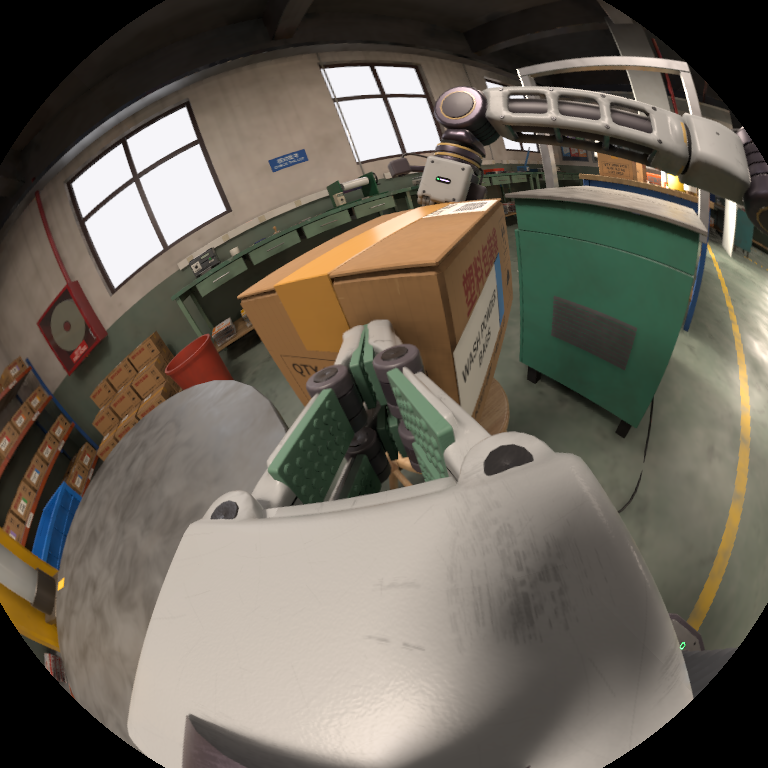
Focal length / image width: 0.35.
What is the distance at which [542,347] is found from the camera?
34.78 inches

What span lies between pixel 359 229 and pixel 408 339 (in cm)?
18.2

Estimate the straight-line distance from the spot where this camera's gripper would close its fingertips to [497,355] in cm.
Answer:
14.0

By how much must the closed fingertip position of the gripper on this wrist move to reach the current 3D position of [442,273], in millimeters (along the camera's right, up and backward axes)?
(24, 41, 33)

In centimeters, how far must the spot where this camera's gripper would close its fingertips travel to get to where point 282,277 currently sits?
10.1

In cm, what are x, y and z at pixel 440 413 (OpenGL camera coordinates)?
(1.2, -0.6, -5.5)

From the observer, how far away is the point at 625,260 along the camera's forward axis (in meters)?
0.431

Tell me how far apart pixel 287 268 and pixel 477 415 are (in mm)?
179

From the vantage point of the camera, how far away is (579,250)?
54.1cm

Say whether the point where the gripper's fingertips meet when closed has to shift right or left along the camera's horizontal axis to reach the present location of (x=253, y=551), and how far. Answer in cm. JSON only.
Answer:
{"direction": "left", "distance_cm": 2.0}

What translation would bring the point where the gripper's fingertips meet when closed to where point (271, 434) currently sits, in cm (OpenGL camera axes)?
(-11.4, -5.3, -12.4)

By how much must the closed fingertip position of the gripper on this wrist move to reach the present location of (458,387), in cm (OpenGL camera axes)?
(3.9, -0.3, -0.5)

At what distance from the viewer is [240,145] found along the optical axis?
1638 mm

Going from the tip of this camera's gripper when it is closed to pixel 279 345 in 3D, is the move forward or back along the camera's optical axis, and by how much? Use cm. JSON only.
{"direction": "forward", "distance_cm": 6.2}

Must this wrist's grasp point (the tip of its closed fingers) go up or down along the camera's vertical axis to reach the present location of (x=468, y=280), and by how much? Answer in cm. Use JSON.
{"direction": "up", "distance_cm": 5.1}

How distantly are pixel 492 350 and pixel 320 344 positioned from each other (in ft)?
0.421

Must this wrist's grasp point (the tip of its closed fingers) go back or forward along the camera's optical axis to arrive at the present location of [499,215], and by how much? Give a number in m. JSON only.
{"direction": "forward", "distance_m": 0.076}

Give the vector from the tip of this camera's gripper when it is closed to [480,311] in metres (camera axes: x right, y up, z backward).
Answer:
(0.059, 0.042, -0.019)

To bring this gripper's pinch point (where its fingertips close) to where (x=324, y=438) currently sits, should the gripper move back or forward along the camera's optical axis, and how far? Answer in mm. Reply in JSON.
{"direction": "back", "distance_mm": 56}

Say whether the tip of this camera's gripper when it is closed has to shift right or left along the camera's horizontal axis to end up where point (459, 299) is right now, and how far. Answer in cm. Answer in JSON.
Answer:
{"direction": "right", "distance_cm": 3.5}
